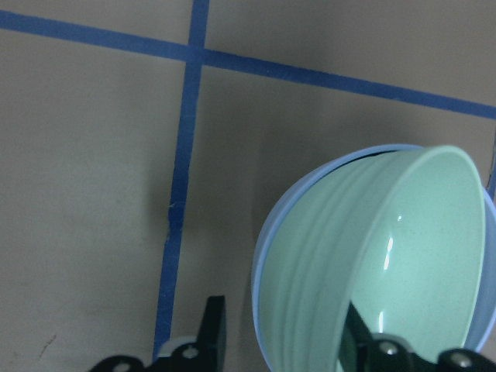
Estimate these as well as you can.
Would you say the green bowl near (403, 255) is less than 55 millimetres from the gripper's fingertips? No.
